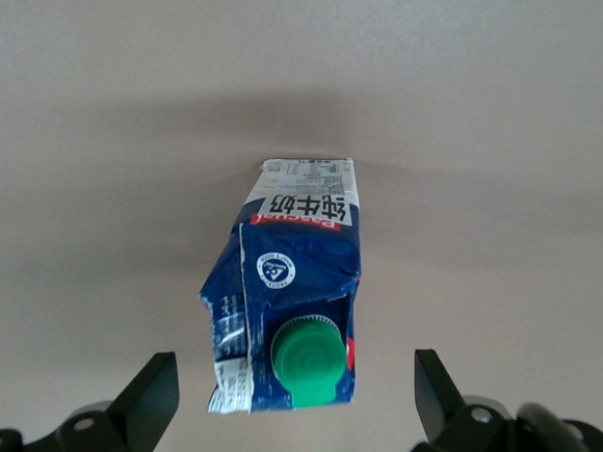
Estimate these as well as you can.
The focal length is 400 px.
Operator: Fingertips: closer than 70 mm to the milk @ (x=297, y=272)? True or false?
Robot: True
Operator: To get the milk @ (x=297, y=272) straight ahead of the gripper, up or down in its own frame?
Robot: Up
